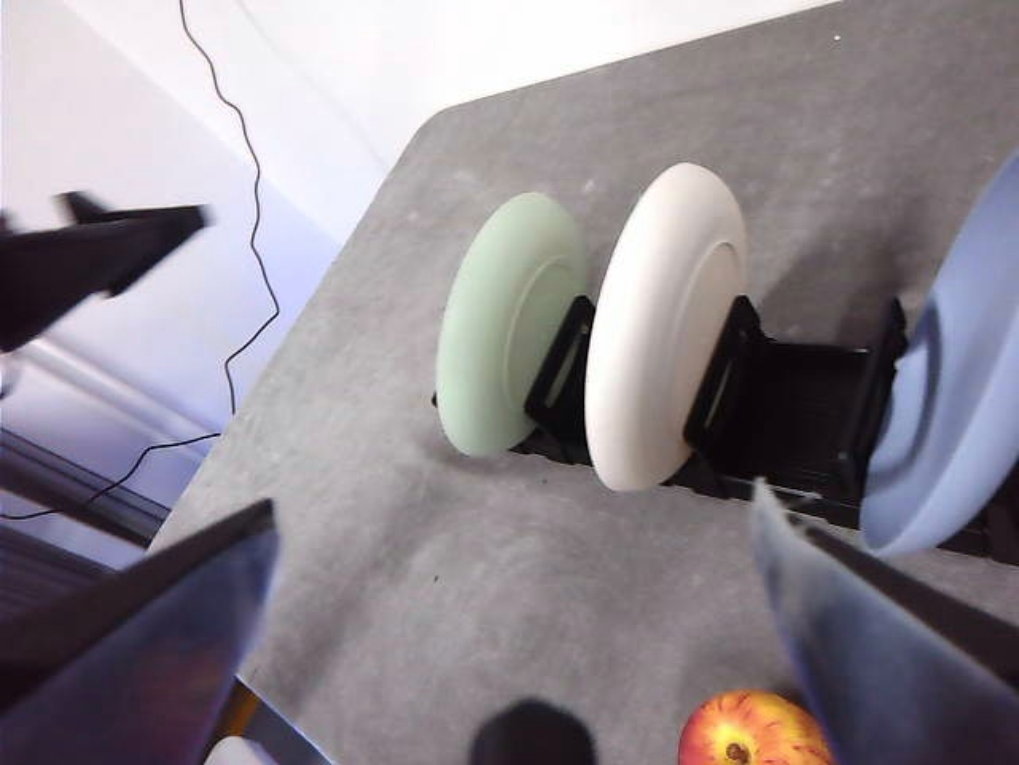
The green plate sits 47.3 centimeters from the camera.
At full length, the green plate measures close to 18.5 centimeters.
Checking the apple against the rack, the farther from the camera turns out to be the rack.
As the crow flies, the apple @ (750, 730) to the rack @ (795, 415) is 21.0 centimeters.
